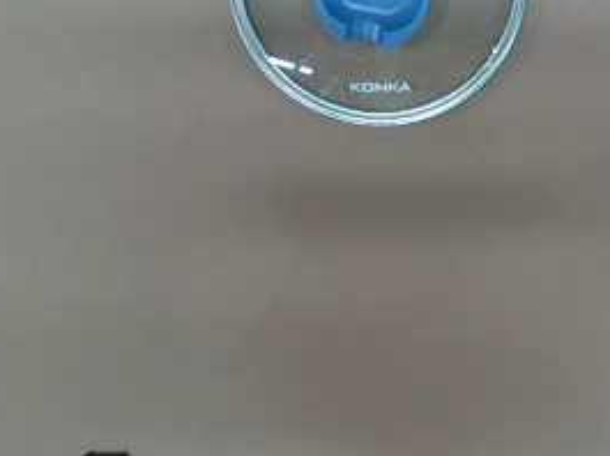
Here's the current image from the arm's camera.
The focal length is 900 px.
Query: Taking depth into account, what's the distance between the lid at (376, 10) and the spot at pixel (305, 318)?
Result: 21.7 cm.
Query: What depth would a depth sensor at the camera report for the lid at (376, 10)?
Result: 47.9 cm.
Query: How far off is the spot at pixel (95, 342) from whoever took this picture?
Result: 62.5 cm.
Query: Quick sanity check: the spot at pixel (502, 443) more than 40 cm out from the camera?
Result: Yes.
Query: Could you estimate how far the spot at pixel (452, 447) is from the camera?
Result: 62.6 cm.
Query: How far is the spot at pixel (102, 434) from me, looking through this camera?
Result: 65.4 cm.
Query: Between the spot at pixel (502, 443) and the spot at pixel (102, 434), what's the distance?
Result: 27.4 cm.
